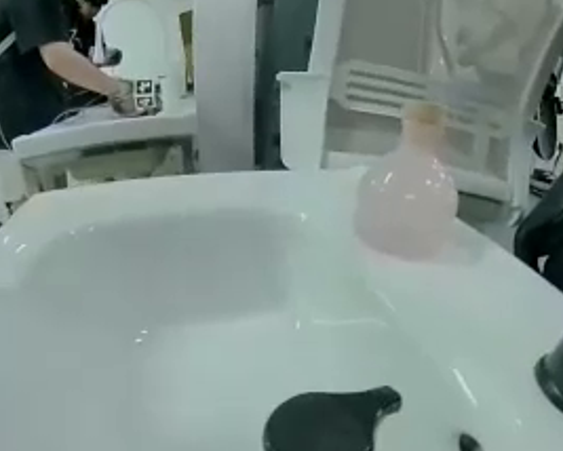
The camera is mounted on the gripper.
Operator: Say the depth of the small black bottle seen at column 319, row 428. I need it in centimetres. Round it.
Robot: Around 9 centimetres
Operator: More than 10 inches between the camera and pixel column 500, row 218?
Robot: Yes
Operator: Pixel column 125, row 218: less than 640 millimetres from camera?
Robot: Yes
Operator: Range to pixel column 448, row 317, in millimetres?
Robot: Around 169 millimetres
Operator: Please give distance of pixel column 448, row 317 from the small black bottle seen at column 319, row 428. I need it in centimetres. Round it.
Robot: Around 12 centimetres
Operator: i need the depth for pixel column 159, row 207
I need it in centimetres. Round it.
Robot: Around 31 centimetres
